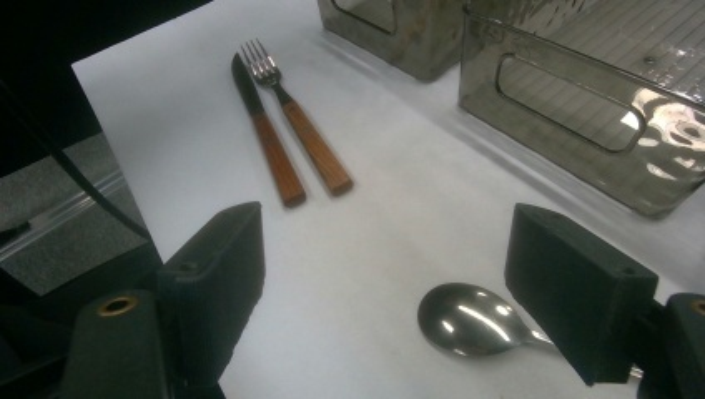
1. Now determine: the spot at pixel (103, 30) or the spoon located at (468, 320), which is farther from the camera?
From the camera's viewpoint, the farther of the spot at pixel (103, 30) and the spoon located at (468, 320) is the spot at pixel (103, 30).
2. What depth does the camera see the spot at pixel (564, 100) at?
The spot at pixel (564, 100) sits 25.7cm from the camera.
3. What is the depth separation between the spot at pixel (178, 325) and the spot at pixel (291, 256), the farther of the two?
The depth of the spot at pixel (291, 256) minus the depth of the spot at pixel (178, 325) comes out to 16.0cm.
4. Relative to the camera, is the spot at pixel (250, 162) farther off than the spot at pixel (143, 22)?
nope
